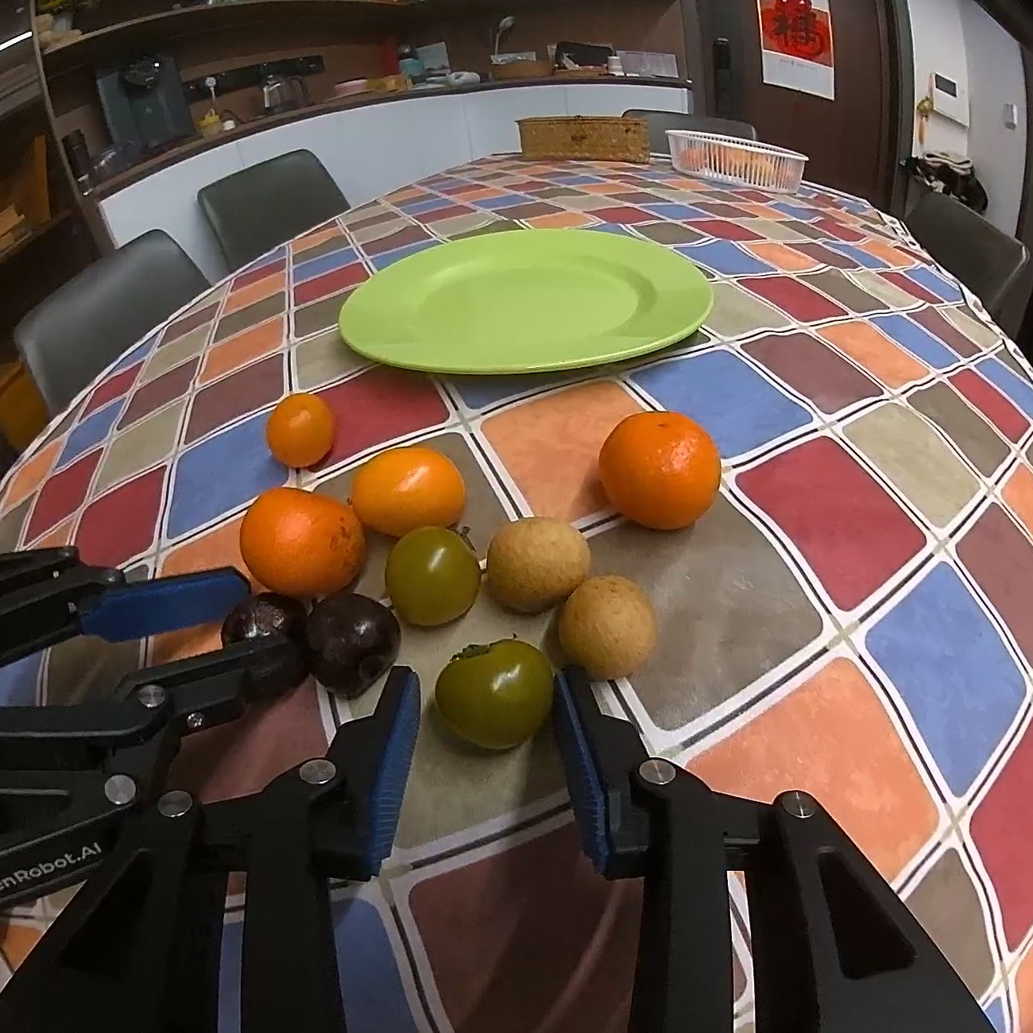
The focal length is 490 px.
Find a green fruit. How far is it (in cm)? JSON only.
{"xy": [431, 575], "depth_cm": 13.2}
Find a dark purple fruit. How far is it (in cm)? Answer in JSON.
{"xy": [262, 620], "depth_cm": 13.1}
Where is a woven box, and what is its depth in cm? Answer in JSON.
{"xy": [584, 136], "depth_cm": 67.4}
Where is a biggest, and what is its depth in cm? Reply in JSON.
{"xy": [301, 543], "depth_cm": 13.3}
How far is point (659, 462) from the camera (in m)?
0.136
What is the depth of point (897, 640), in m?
0.116
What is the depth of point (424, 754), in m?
0.122
